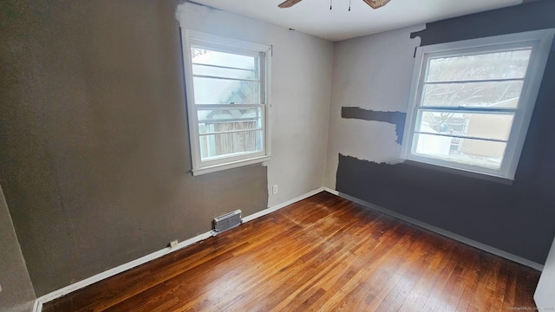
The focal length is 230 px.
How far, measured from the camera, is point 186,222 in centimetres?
227

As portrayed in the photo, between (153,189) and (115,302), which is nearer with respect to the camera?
(115,302)

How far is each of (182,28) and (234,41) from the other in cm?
50

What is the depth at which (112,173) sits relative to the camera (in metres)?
1.77

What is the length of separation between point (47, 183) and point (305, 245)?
215cm

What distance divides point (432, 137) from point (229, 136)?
7.37 ft

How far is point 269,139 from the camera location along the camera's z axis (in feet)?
9.00

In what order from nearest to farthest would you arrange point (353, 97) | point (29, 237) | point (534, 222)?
point (29, 237) < point (534, 222) < point (353, 97)

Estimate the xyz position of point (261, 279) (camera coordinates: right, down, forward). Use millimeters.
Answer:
(-134, 1029, 1881)

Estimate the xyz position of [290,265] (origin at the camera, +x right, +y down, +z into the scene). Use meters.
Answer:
(0.11, 0.99, 2.05)

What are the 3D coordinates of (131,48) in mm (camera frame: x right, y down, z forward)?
(-1106, -811, 1710)

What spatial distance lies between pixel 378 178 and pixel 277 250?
1.68 meters

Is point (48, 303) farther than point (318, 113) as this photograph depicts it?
No

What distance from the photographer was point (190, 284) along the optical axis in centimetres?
182

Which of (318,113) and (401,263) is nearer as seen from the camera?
(401,263)

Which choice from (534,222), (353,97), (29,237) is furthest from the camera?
(353,97)

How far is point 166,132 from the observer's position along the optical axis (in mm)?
1979

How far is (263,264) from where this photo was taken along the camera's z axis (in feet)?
6.73

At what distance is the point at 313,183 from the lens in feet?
11.7

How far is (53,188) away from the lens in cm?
157

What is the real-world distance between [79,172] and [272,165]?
73.5 inches

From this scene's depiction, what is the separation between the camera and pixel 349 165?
3330 millimetres

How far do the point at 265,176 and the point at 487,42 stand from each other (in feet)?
8.36
